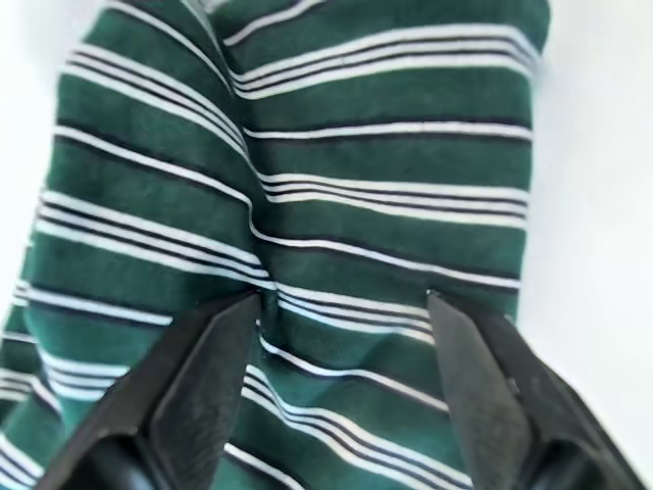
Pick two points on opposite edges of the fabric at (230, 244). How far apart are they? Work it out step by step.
Physical size ≈ 13.7 cm
Endpoints: (33, 244), (523, 244)
Apparent size = 523 - 33 = 490 px
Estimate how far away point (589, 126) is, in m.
0.100
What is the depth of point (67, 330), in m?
0.083
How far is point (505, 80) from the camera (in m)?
0.085
